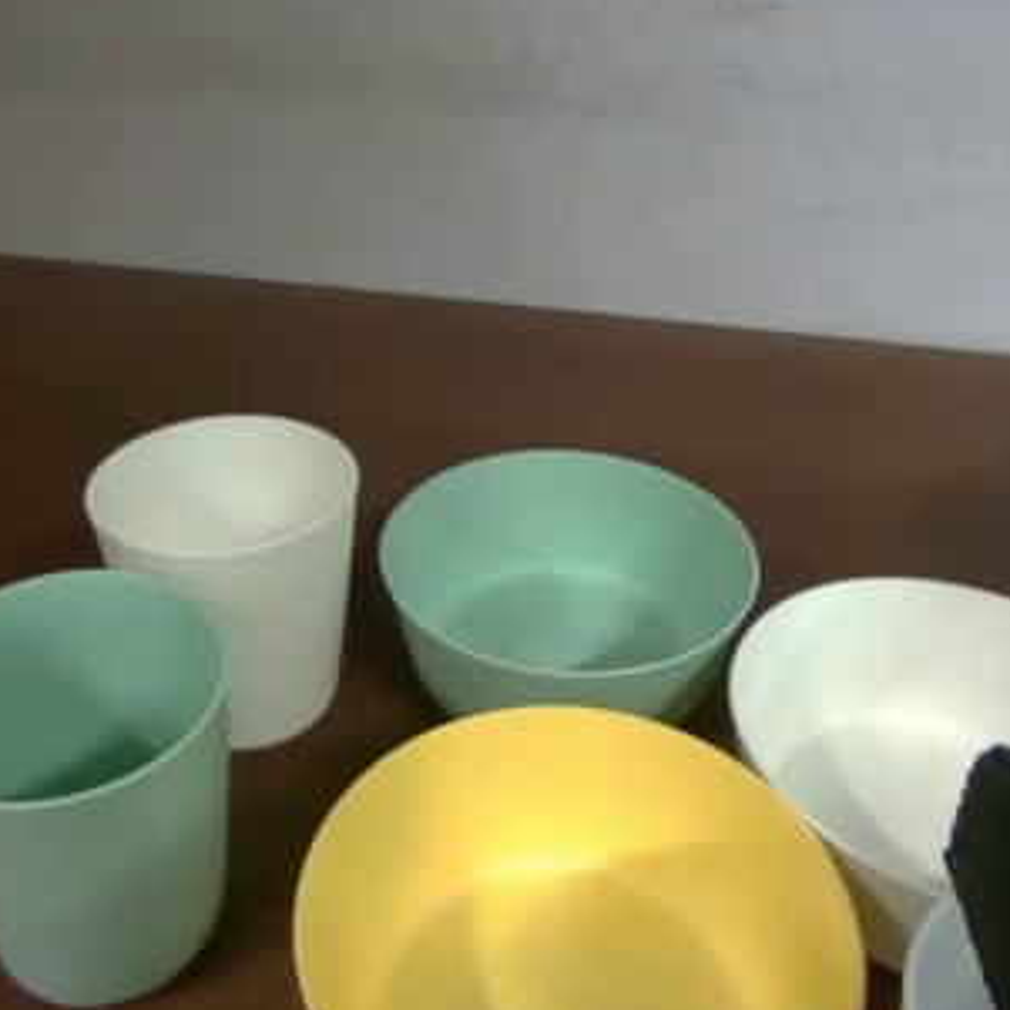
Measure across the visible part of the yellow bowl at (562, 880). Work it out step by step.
True size ≈ 11.9 cm
Edges: (303, 869), (833, 869)
Size in the image = 833 − 303 = 530 px
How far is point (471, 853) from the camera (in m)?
0.285
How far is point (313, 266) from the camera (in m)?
0.669
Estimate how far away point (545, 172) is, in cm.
60.5
